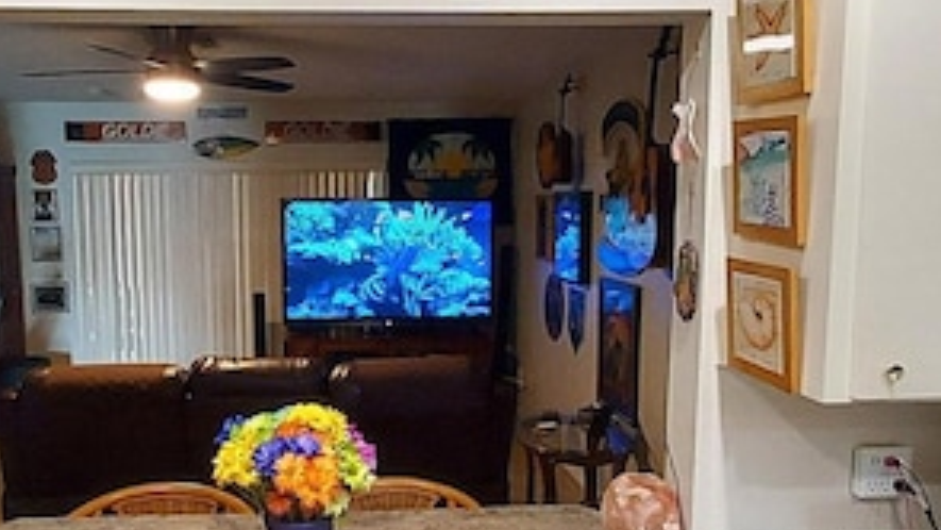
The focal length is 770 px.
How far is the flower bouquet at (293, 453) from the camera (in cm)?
130.1
